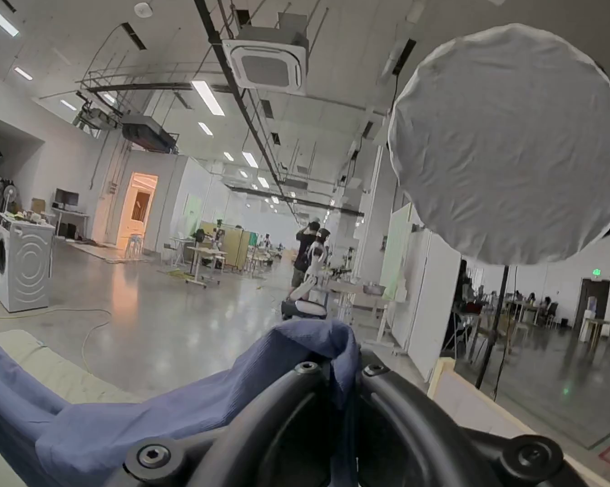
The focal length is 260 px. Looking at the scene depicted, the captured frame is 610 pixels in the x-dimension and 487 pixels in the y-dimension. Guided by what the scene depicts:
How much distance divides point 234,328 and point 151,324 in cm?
108.8

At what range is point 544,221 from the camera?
22.63 inches

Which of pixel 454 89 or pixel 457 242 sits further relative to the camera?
pixel 457 242

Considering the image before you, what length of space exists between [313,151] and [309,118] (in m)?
1.276

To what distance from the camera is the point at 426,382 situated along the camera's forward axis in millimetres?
2232

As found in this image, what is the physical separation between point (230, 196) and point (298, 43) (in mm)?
5644

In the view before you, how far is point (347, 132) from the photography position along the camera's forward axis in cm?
733.5

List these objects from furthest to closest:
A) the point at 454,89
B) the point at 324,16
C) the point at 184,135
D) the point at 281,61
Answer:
the point at 184,135 → the point at 324,16 → the point at 281,61 → the point at 454,89

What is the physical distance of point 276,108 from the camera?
6948mm

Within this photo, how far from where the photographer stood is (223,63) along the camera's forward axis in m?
3.261

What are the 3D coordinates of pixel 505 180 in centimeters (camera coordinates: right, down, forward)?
(61.4, -20.1, 61.7)

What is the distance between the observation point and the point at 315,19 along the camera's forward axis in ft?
11.856

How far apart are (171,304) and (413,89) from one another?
3.994 metres

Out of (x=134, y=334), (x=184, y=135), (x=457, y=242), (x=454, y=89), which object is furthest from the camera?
(x=184, y=135)

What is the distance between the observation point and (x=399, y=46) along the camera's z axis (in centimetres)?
284.9

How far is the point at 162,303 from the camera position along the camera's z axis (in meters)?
3.531

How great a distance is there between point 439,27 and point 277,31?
292.5 cm

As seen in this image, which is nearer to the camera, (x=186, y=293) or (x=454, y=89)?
(x=454, y=89)

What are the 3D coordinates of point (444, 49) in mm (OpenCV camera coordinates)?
(382, -574, 533)

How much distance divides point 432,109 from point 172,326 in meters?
3.253

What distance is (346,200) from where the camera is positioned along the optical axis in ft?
24.786

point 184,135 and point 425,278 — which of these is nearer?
point 425,278

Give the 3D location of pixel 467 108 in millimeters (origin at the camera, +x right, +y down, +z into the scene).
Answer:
(468, -408, 590)
